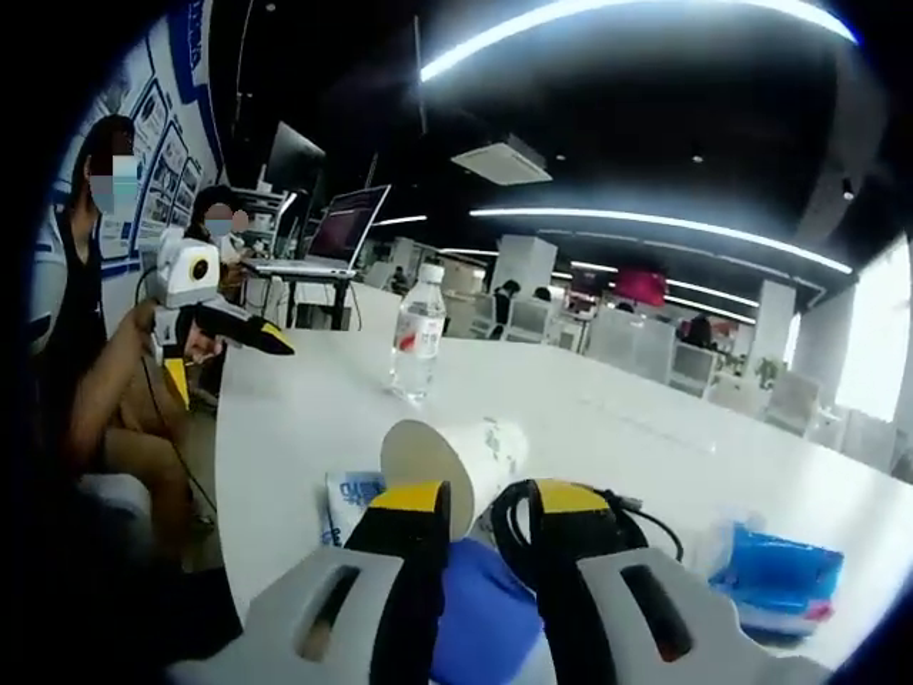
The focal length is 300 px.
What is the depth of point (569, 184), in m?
3.670
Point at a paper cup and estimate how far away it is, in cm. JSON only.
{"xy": [480, 455], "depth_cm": 16.0}
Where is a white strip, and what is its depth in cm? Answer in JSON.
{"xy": [622, 214], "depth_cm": 381.0}
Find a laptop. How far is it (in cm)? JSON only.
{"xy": [350, 214], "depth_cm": 74.2}
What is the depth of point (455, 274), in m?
5.629
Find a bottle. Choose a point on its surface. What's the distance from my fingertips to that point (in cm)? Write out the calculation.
Where the fingertips would meet: at (512, 470), depth: about 12.8 cm
Bottle: at (422, 313), depth: about 36.8 cm
Ahead = object depth - fingertip depth = 36.8 - 12.8 = 24.0 cm
Right of the fingertips: about -9.1 cm
Down from the fingertips: about -9.7 cm
Distance = sqrt(ahead^2 + right^2 + down^2) = sqrt(24.0^2 + (-9.1)^2 + (-9.7)^2) = 27.4 cm
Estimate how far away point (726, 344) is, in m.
4.329
